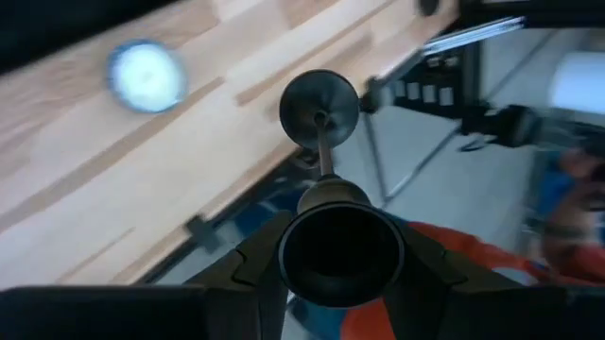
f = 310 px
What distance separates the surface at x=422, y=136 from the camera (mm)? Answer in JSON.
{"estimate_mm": 2049}
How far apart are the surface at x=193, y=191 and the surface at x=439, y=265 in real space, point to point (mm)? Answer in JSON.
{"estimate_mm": 318}
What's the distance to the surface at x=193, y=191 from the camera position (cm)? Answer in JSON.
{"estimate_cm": 34.4}
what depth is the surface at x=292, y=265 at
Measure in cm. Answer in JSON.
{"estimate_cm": 8.1}
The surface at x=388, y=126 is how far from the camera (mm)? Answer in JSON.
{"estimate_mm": 1763}
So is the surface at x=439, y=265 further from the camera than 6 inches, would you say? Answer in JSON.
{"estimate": false}
